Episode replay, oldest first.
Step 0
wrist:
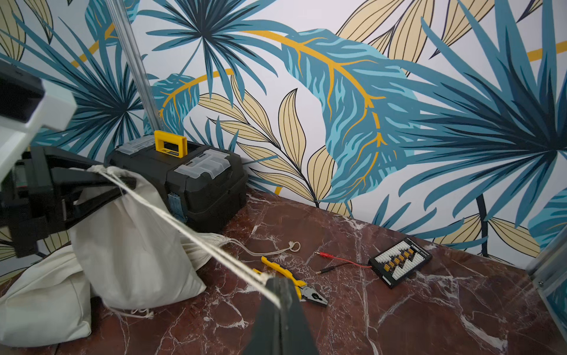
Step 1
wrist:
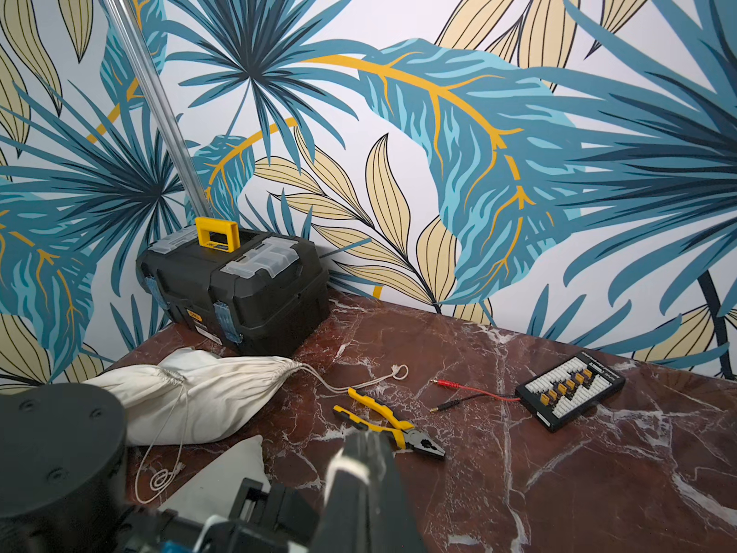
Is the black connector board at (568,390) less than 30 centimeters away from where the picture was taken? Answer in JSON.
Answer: {"estimate": false}
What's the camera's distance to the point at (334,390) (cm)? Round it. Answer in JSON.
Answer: {"estimate_cm": 54}
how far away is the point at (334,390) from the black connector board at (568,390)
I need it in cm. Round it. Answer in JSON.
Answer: {"estimate_cm": 36}
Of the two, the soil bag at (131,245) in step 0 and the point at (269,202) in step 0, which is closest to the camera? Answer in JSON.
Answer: {"estimate": "soil bag at (131,245) in step 0"}
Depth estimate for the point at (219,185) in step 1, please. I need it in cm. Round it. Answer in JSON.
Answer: {"estimate_cm": 81}
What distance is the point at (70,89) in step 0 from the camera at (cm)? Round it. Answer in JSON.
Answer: {"estimate_cm": 56}
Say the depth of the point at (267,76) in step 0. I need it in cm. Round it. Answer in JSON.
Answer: {"estimate_cm": 54}
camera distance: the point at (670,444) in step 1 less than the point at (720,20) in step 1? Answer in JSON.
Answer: {"estimate": false}
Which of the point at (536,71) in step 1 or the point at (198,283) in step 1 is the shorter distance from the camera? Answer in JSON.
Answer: {"estimate": "point at (536,71) in step 1"}
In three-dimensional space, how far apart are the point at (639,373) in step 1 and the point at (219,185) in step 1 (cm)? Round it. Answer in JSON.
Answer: {"estimate_cm": 95}
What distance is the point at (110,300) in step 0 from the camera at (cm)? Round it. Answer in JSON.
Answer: {"estimate_cm": 29}
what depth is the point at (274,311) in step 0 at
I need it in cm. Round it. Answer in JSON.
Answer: {"estimate_cm": 7}
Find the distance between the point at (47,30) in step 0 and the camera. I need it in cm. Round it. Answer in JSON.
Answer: {"estimate_cm": 50}
